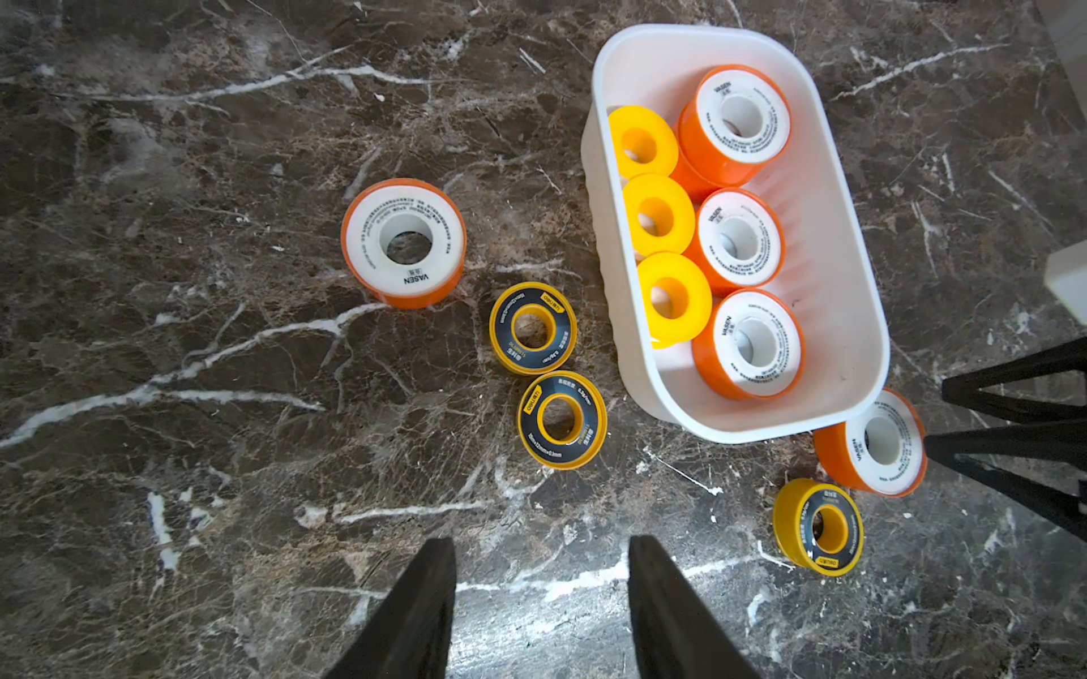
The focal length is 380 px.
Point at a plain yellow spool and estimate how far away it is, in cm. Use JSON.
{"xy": [670, 272], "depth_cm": 25.3}
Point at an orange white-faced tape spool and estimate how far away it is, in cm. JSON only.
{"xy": [402, 206], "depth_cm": 23.2}
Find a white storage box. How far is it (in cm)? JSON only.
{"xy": [654, 62], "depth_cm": 26.1}
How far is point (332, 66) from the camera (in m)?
0.26
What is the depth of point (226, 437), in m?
0.21
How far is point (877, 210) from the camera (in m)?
0.34
